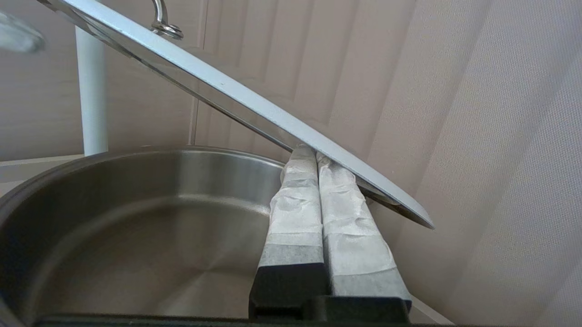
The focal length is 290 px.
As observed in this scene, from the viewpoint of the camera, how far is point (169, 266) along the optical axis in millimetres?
327

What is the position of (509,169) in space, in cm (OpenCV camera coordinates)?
(21.8, 0.4, 28.9)

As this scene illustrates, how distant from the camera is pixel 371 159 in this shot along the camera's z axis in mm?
394

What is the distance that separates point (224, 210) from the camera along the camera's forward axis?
417 millimetres

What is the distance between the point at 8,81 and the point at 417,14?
0.59 metres

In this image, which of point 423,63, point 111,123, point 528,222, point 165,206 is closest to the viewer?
point 528,222

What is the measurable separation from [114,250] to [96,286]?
4.9cm

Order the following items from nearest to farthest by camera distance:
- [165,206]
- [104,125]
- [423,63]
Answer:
[423,63]
[165,206]
[104,125]

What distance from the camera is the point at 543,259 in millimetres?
275

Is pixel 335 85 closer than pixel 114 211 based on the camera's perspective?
No

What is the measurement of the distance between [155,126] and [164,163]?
0.940ft

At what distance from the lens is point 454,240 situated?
329mm

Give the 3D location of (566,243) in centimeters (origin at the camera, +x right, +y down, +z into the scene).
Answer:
(25.1, 7.2, 26.4)

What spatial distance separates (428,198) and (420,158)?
0.05 metres

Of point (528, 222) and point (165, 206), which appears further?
point (165, 206)

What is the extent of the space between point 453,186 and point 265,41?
388 mm

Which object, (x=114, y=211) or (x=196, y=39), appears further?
(x=196, y=39)

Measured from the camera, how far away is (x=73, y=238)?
307mm

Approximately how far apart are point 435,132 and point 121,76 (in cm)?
55.4

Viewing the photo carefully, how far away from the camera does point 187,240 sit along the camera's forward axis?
366 millimetres

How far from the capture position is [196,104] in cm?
67.6

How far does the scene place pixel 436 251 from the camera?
34.3cm

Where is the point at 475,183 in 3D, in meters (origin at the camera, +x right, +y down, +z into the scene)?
(0.196, 0.020, 0.311)
